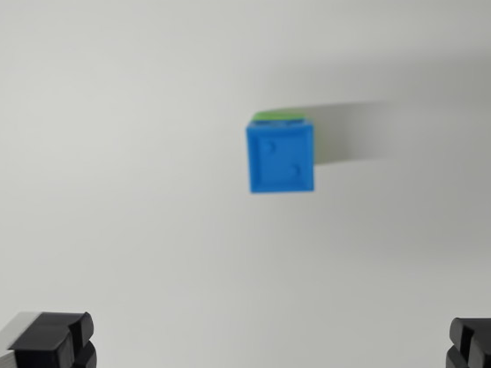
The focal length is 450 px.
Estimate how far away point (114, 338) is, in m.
0.522
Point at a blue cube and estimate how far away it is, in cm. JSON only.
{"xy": [280, 144], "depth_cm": 35.9}
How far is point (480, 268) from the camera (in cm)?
49.4
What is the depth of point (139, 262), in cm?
49.6
